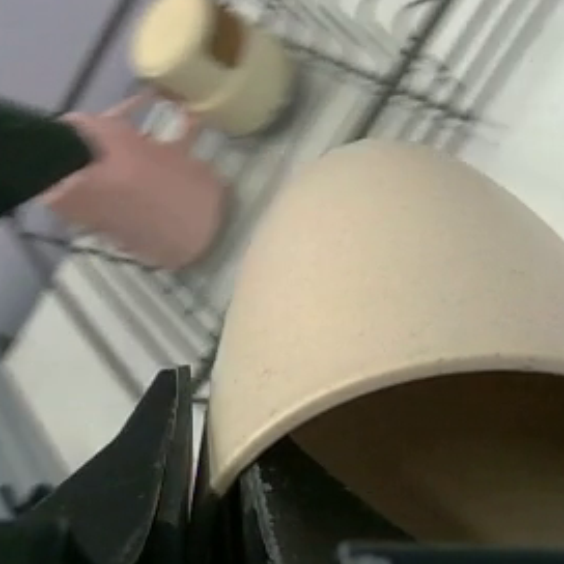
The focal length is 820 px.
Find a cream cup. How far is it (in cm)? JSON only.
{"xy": [212, 52], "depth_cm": 49.3}
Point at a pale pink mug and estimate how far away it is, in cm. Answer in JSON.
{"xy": [150, 187], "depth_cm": 50.4}
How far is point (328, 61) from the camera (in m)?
0.55
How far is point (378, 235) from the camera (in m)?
0.12
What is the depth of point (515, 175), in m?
0.43
